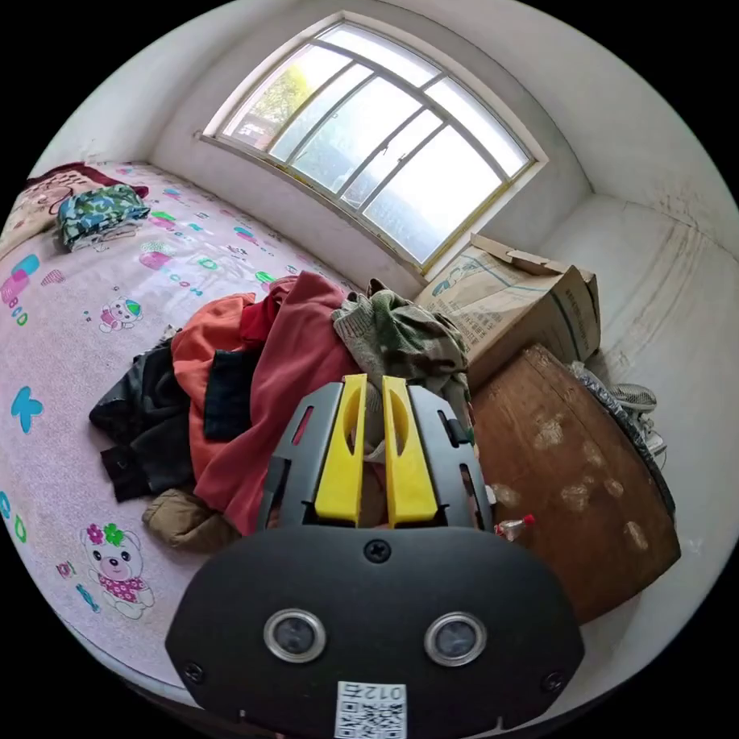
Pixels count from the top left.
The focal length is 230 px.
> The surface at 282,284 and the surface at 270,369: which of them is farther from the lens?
The surface at 282,284 is the farther one.
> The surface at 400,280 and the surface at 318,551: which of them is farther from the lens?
The surface at 400,280 is the farther one.
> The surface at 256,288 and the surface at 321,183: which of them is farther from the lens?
The surface at 321,183 is the farther one.
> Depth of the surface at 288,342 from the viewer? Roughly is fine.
Roughly 0.41 metres from the viewpoint.
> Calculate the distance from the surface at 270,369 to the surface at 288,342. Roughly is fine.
Around 0.06 metres, point to point.
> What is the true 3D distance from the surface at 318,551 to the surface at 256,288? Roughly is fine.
That's roughly 1.22 metres.
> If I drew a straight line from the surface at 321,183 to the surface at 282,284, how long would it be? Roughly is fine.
About 2.29 metres.
